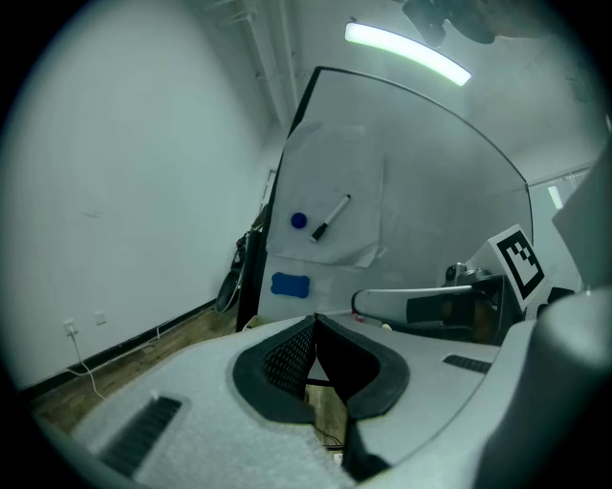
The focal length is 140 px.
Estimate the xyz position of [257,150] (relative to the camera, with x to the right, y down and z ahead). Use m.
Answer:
(-0.897, -1.624, 2.169)

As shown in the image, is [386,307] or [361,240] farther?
[361,240]

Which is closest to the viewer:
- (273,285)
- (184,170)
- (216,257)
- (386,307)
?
(386,307)

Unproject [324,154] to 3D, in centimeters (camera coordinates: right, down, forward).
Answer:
(3.1, -18.4, 26.7)

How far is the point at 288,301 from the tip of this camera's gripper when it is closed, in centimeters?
17.4

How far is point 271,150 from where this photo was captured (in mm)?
2314

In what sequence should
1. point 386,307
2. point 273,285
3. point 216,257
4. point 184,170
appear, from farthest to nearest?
point 216,257
point 184,170
point 273,285
point 386,307

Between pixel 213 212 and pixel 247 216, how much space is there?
727 mm

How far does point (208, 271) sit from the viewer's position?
5.566 feet

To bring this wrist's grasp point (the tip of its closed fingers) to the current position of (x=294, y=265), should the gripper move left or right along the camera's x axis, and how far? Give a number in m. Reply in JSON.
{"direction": "left", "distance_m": 0.037}

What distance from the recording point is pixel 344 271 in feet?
0.864

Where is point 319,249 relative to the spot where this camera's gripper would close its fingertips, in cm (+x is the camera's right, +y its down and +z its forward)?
(1.1, -4.3, 15.6)

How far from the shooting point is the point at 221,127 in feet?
4.248

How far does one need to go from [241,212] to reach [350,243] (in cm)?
232.6

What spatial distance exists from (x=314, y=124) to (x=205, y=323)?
85.81 inches

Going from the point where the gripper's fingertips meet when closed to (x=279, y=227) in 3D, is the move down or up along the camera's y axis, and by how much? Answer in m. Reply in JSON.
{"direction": "up", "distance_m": 0.084}

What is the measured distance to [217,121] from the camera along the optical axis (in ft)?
3.967

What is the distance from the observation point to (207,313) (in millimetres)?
1606

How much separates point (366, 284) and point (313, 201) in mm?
188

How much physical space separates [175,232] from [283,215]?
5.045ft

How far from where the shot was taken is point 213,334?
135.4 cm

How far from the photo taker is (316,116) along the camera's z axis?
279mm

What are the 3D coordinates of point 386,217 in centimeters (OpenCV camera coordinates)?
(15.3, -5.3, 26.5)

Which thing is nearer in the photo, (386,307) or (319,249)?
(386,307)

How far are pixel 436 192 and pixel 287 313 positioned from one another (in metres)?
0.430

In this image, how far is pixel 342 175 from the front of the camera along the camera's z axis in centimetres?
26.8

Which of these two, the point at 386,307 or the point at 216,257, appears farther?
the point at 216,257
